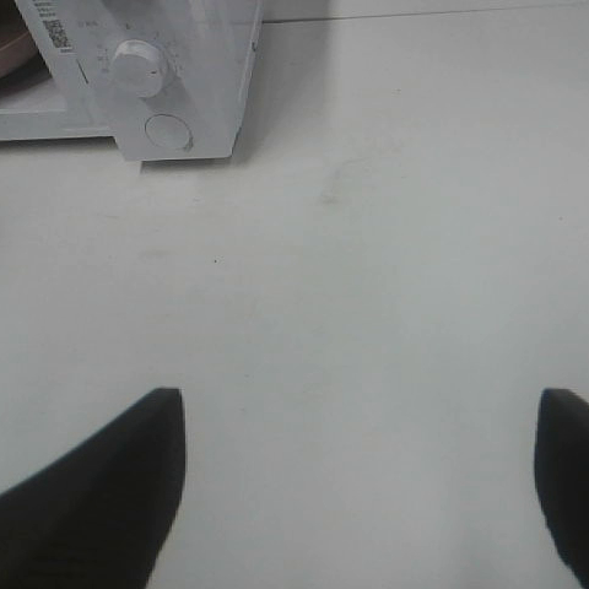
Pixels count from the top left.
> Which side of the round button at (167, 129) are the jaws on in the picture, left or right?
right
> Horizontally, does moving the gripper right lead toward the white knob at (139, 64)? Answer yes or no.
no
